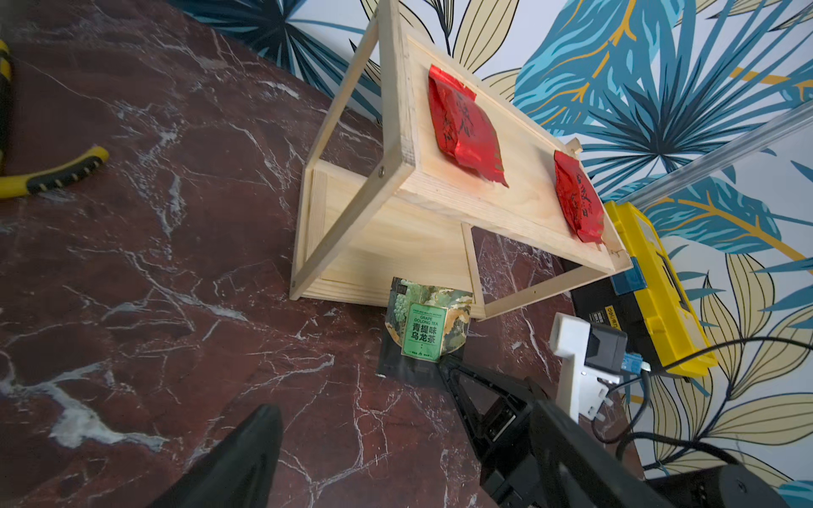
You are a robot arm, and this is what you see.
Q: tool tip to the red tea bag at (464, 129), distance please
A: Approx. 18.0 cm.
Q: side-to-side offset of the yellow-handled pliers at (80, 170) from fingertips
A: 28.1 cm left.
Q: Gripper vs the yellow-handled pliers at (80, 170) in the camera picture: move up or move down to point straight at it?
A: Up.
